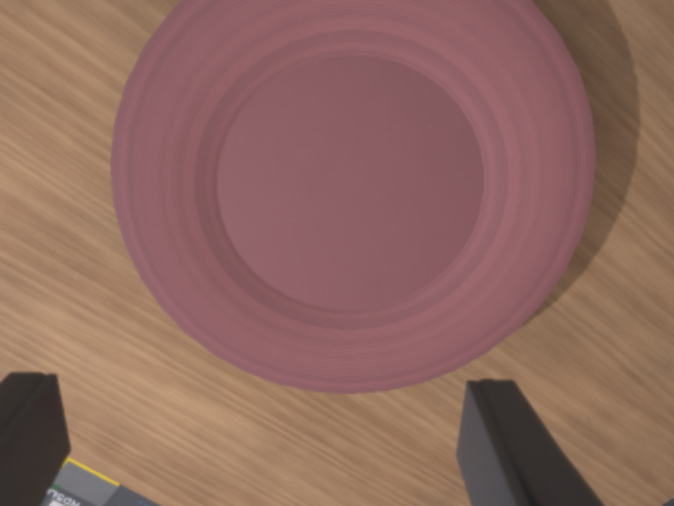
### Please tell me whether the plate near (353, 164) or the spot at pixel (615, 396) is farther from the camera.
spot at pixel (615, 396)

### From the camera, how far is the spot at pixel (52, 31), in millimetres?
263

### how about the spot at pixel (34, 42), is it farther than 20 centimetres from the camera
yes

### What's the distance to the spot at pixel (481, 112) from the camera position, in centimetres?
27.7

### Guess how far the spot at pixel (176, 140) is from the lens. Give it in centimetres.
27.5

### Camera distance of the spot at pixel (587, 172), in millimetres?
282

